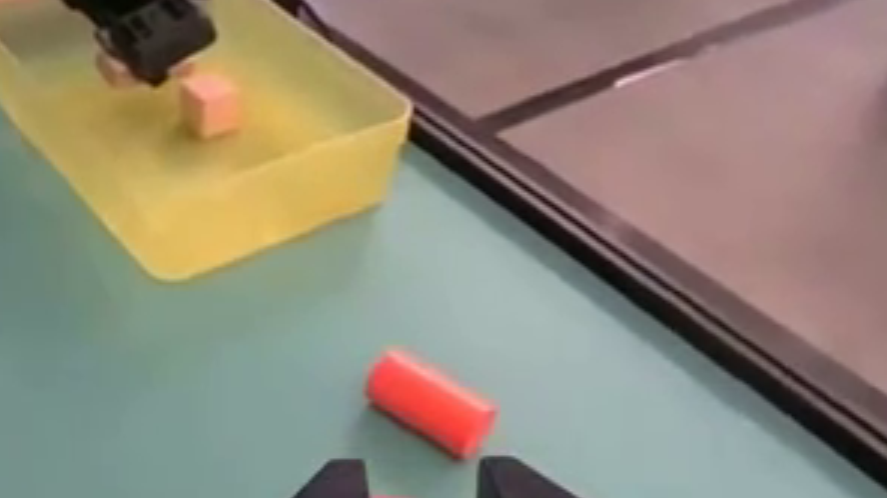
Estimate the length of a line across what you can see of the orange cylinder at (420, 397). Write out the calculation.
Physical size ~ 6.6 cm
Edges: (373, 370), (486, 437)
Size in the image = sqrt((486 - 373)**2 + (437 - 370)**2) = 131 px
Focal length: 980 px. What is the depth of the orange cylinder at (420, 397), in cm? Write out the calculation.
Depth = focal length * physical size / size in the image = 980 * 6.6 / 131 = 49.4 cm
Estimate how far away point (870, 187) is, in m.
2.380
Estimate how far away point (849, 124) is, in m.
2.590
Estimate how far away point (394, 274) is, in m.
0.583
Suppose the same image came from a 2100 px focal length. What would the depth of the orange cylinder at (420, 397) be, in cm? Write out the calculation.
Depth = focal length * physical size / size in the image = 2100 * 6.6 / 131 = 105.8 cm
